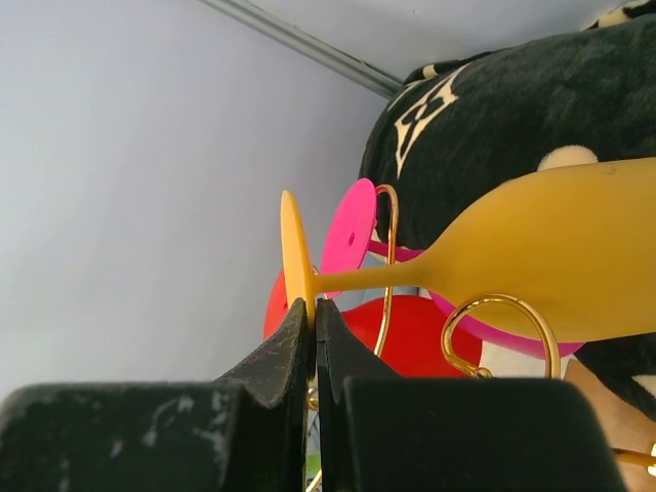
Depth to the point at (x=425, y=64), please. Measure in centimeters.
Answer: 69.1cm
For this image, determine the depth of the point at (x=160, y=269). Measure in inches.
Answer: 31.6in
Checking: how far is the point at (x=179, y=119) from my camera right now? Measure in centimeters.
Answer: 74.5cm
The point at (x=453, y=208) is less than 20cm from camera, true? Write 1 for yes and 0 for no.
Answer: 0
